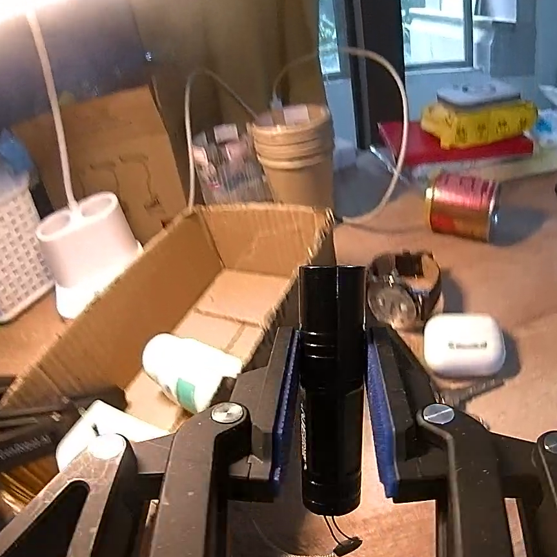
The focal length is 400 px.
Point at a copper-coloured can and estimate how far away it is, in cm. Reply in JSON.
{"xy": [459, 202], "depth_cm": 33.1}
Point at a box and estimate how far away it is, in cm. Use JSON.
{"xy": [215, 278], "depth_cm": 33.8}
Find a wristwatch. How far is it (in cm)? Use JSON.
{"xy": [408, 299], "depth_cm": 26.2}
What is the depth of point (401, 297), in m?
0.27
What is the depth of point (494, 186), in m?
0.32
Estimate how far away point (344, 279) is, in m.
0.12
